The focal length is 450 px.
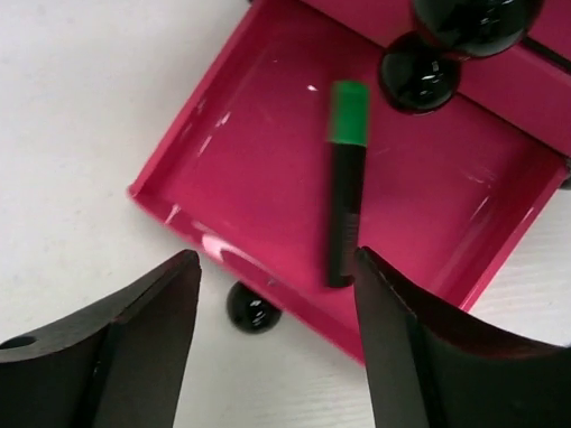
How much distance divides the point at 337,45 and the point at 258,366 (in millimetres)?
185

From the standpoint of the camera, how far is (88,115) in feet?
0.858

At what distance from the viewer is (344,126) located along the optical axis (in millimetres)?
218

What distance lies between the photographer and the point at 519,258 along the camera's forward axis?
0.808 ft

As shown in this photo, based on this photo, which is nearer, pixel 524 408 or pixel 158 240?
pixel 524 408

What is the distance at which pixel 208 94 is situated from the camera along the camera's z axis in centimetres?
22.0

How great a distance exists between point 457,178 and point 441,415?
19.4cm

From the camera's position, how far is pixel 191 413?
0.842 ft

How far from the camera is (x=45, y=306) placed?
26.2cm

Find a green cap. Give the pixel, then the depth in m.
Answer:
(350, 114), 0.217 m

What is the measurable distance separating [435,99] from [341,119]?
6.9 cm

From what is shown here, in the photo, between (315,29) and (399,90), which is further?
(315,29)

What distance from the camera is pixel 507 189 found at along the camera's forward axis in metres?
0.230

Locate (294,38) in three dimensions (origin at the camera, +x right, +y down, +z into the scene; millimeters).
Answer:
(5, -96, 240)

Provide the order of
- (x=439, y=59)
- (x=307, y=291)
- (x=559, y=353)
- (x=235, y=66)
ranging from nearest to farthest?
(x=559, y=353) < (x=439, y=59) < (x=235, y=66) < (x=307, y=291)

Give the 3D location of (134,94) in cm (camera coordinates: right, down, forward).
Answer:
(-8.9, -7.1, 26.0)

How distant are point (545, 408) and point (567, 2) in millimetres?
103

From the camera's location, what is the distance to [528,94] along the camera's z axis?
0.488 feet
